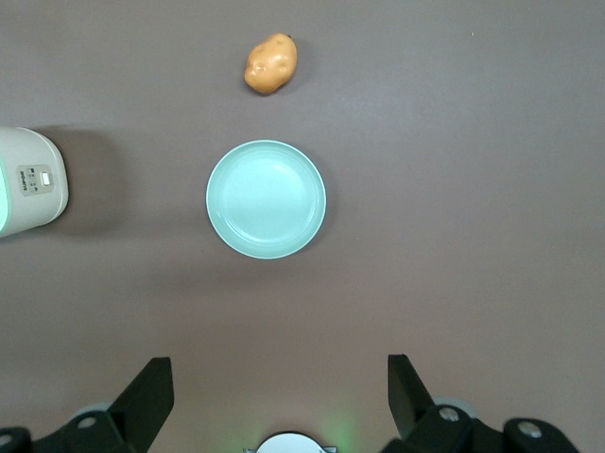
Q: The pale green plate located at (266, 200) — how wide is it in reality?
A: around 197 mm
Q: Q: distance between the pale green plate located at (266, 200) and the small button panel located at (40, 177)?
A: around 340 mm
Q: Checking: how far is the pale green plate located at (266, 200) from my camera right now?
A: around 616 mm
